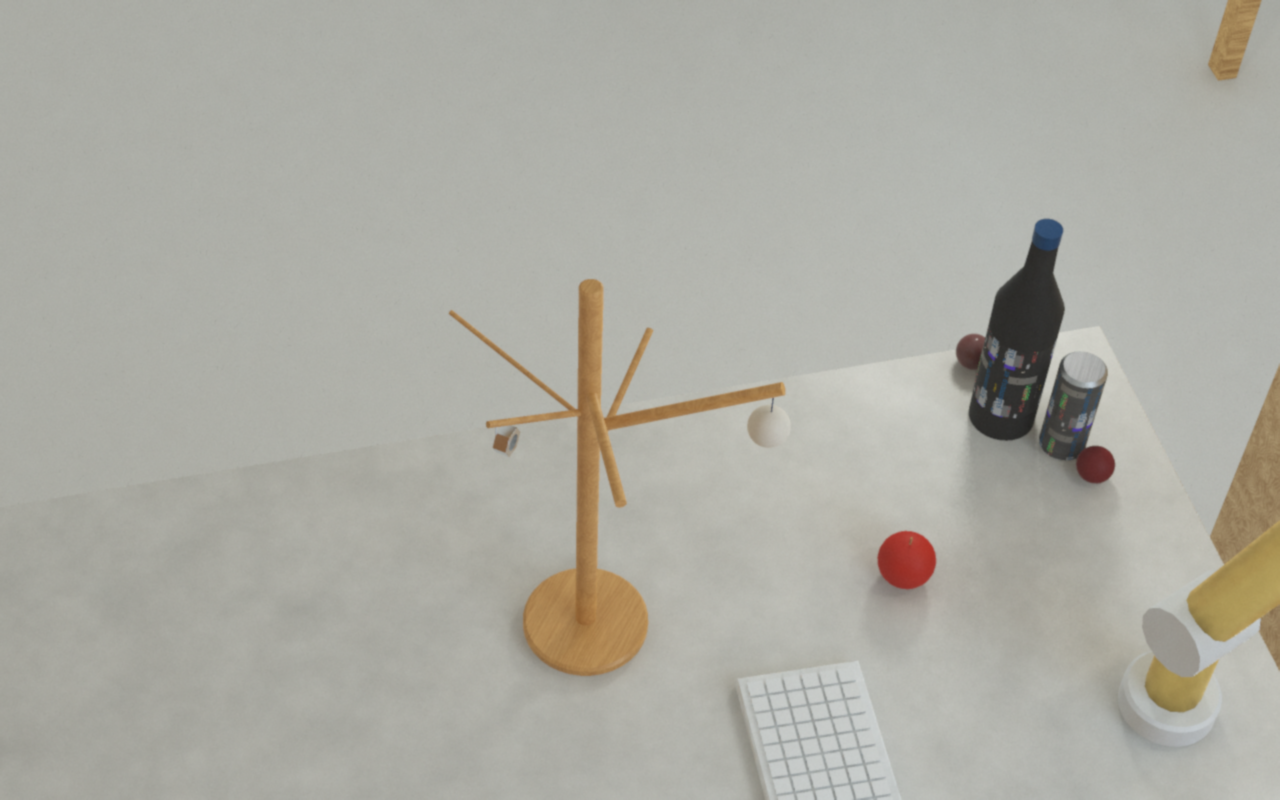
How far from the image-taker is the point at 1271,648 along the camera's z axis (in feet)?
9.069

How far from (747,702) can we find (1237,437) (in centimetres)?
140.6

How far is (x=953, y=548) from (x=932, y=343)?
1109 mm

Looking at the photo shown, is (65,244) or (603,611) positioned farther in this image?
(65,244)

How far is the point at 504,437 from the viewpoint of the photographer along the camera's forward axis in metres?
1.828

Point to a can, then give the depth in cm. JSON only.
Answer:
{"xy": [1073, 405], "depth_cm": 223.3}

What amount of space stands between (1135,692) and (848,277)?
4.649 feet

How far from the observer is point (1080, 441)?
228.2 centimetres

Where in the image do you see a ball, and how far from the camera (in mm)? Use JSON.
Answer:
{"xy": [970, 350], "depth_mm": 2364}

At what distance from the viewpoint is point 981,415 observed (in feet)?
7.592

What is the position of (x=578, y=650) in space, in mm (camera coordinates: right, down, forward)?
(-63, 258, 2107)

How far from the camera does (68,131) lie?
3.560 m

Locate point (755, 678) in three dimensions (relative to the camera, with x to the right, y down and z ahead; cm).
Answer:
(11.8, 28.5, 209.2)

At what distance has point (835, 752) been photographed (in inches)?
80.24

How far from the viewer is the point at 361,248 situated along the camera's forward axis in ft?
11.144

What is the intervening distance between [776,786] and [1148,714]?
15.14 inches

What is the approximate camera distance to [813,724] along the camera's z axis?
2.058 meters

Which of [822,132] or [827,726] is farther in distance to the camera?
[822,132]
